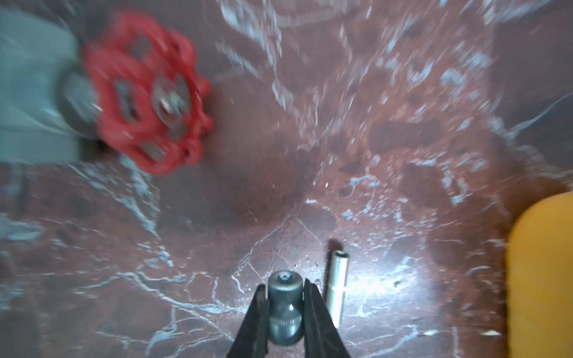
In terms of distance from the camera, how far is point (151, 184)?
131mm

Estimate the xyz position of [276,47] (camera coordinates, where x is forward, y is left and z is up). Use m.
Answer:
(0.128, 0.006, 0.079)

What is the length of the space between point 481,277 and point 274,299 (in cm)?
16.6

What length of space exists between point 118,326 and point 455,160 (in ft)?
0.85

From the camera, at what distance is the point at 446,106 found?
5.47 inches

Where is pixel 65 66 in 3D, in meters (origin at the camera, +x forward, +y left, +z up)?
(0.091, 0.100, 0.047)

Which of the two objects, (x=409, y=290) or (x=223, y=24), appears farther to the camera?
(x=409, y=290)

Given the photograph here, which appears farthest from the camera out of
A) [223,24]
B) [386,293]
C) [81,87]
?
[386,293]

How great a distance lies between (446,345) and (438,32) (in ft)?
0.70

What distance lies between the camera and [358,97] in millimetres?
135

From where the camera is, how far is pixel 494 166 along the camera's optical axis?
145 mm

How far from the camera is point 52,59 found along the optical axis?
91mm

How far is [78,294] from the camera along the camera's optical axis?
134 millimetres

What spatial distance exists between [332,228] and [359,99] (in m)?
0.09

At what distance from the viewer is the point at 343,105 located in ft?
0.44

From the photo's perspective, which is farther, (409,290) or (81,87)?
(409,290)

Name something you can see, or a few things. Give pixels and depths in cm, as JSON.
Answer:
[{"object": "red valve handwheel", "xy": [145, 93], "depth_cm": 7.6}, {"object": "slim loose socket", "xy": [338, 288], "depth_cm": 13.4}, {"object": "short stepped socket", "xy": [284, 298], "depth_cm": 8.9}]

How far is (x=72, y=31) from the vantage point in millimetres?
121
